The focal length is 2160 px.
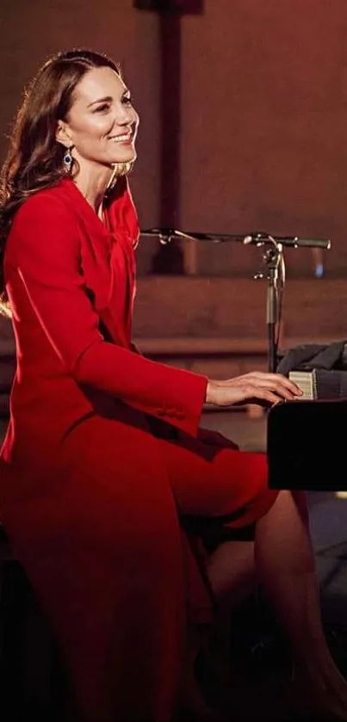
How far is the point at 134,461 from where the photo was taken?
367 cm

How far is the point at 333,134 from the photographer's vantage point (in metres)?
7.04

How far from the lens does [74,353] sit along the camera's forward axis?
3.50 m

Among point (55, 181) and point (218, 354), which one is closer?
point (55, 181)

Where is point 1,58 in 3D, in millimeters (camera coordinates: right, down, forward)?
(-479, -843, 6012)

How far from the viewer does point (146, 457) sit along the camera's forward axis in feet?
12.1

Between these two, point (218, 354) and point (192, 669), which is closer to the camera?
point (192, 669)

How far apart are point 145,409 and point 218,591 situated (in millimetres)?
528

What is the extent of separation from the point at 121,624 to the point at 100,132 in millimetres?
946

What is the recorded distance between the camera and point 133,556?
3.62 metres

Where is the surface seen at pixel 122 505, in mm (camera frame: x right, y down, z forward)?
(-86, 244, 3645)

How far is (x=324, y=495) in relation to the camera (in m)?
7.29

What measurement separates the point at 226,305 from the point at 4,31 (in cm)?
124

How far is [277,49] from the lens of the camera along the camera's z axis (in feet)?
22.7

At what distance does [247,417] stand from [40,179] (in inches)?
117

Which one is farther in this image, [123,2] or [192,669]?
[123,2]

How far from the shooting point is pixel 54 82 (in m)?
3.92

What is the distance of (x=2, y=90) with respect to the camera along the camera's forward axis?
6016 millimetres

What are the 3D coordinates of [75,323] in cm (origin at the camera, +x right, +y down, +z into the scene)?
(-16, -6, 350)

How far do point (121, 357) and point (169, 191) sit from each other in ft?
10.4

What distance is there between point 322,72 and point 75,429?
3.52 meters
